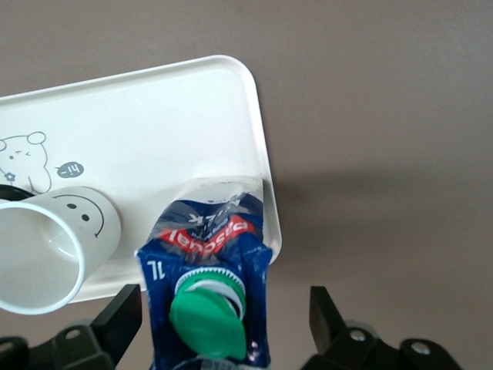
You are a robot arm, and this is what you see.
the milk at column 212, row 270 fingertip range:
4 centimeters
